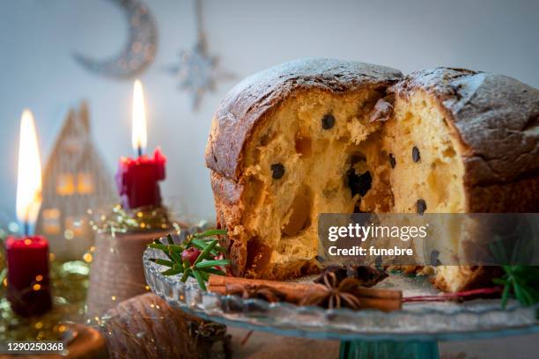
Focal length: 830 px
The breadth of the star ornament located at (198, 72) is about 5 cm.
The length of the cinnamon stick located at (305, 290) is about 8 cm.
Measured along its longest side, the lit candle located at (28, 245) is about 9 cm.
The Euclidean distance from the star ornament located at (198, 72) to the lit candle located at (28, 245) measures 31 cm.
